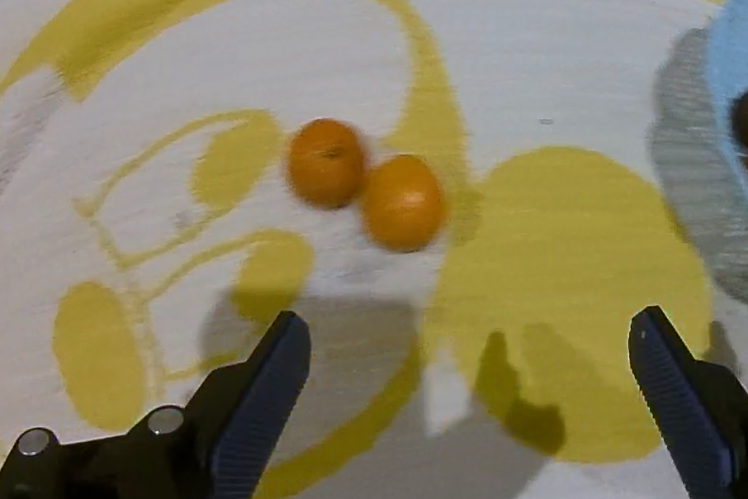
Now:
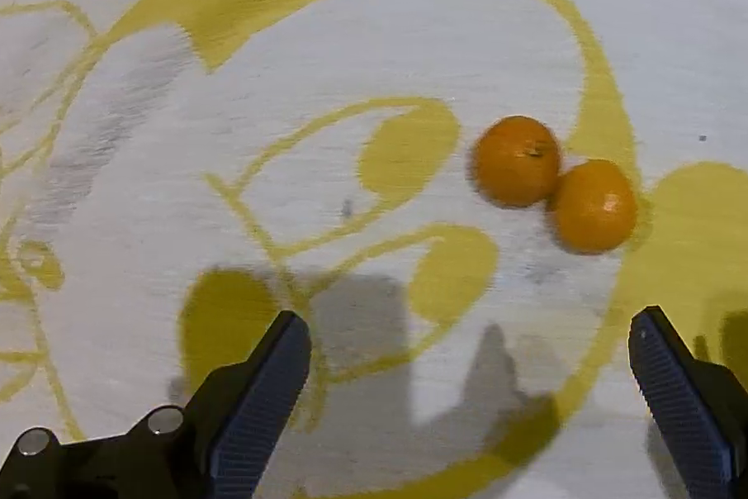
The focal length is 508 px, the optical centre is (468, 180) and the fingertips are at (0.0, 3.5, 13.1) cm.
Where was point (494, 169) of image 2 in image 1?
[301, 173]
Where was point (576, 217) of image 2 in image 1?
[379, 215]
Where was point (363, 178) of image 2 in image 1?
[195, 190]
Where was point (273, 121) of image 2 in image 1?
[125, 145]
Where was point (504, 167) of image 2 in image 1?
[308, 170]
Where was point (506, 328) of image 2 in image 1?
[326, 328]
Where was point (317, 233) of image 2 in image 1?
[156, 244]
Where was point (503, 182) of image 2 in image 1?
[309, 184]
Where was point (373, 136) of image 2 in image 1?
[205, 151]
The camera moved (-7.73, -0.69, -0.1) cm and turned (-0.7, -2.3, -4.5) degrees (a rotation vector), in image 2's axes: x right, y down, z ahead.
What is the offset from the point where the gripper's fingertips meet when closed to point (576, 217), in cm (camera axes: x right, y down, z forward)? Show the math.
In image 1: (379, 215)
Lens distortion: small
Without the rotation = (379, 215) rotated by (0.7, 2.3, 4.5) degrees = (398, 202)
Shift in x = 398 − 576 = -178 px
Pixels from centre = 398 − 468 = -70 px
Depth = (focal length × move right − pixels from centre × move ahead) ÷ shift = (508 × (-7.73) − (-70) × (-0.1)) ÷ (-178) = (-3926.84 − 7) ÷ (-178) = -3933.84 ÷ (-178) = 22.1 cm
Right of the camera = (x − centre x) × depth ÷ focal length = (576 − 468) × 22.1 ÷ 508 = 4.7 cm
Down from the camera = (y − centre y) × depth ÷ focal length = (217 − 180) × 22.1 ÷ 508 = 1.6 cm
Offset = (right, down, depth) − fingertips = (4.7, 1.6, 22.1) − (0.0, 3.5, 13.1) = (4.7, -1.9, 9.0) cm
Is that point where the fingertips would close? no
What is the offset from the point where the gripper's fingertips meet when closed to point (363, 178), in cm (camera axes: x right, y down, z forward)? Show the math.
In image 1: (195, 190)
Lens distortion: too large to triangulate
Estimated depth ≈ 23.1 cm
Right of the camera = (x − centre x) × depth ÷ focal length = (363 − 468) × 23.1 ÷ 508 = -4.8 cm
Down from the camera = (y − centre y) × depth ÷ focal length = (178 − 180) × 23.1 ÷ 508 = -0.1 cm
Offset = (right, down, depth) − fingertips = (-4.8, -0.1, 23.1) − (0.0, 3.5, 13.1) = (-4.8, -3.6, 10.0) cm
Is that point where the fingertips would close? no
